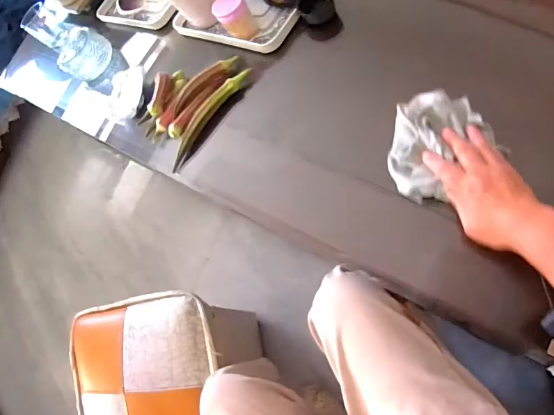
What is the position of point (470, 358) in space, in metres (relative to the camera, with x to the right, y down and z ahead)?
(0.422, 0.333, 0.835)

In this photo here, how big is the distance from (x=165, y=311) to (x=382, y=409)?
427 millimetres

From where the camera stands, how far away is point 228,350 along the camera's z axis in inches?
34.00

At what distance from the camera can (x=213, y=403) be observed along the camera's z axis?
60.0 centimetres

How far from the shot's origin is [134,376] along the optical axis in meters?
0.716

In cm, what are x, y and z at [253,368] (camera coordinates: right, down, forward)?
(-5.7, 33.0, 84.6)

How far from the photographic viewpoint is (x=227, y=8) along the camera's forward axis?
23.57 inches

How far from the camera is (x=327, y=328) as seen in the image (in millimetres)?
542

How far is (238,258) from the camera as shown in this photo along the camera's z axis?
1120 mm

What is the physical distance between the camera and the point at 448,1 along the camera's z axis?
1.652 m

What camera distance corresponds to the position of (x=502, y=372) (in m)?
0.792

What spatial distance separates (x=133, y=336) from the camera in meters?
0.745

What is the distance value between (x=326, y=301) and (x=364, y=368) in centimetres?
10.7

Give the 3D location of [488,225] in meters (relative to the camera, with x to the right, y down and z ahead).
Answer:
(0.220, 0.016, 0.410)
